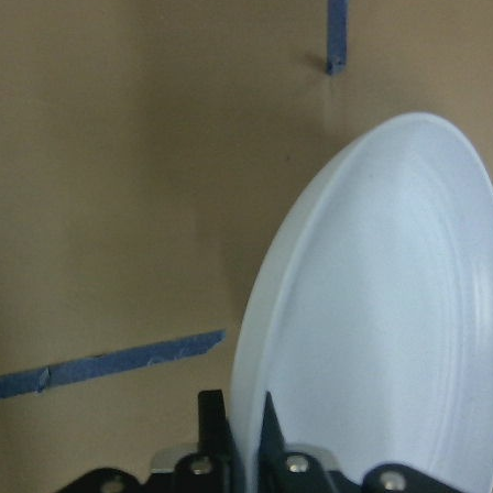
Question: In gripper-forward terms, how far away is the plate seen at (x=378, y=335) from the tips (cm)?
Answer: 5.0 cm

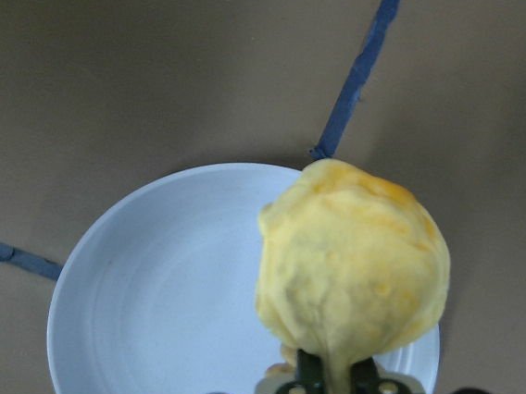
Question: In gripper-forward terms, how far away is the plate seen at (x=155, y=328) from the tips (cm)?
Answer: 8.6 cm

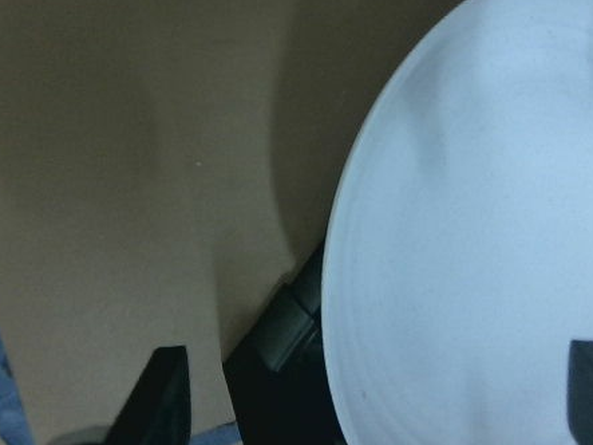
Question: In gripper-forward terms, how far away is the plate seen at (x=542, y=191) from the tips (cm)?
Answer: 8.3 cm

